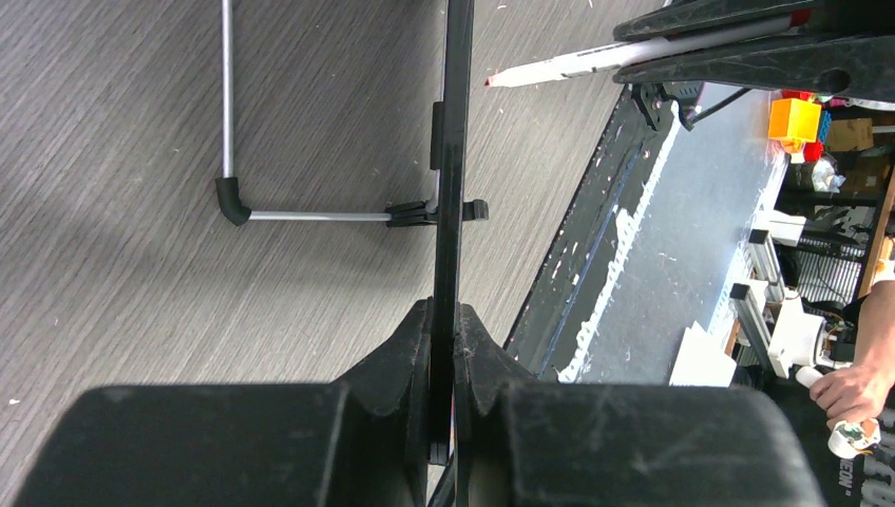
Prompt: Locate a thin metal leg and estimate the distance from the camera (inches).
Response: (227,106), 9.1in

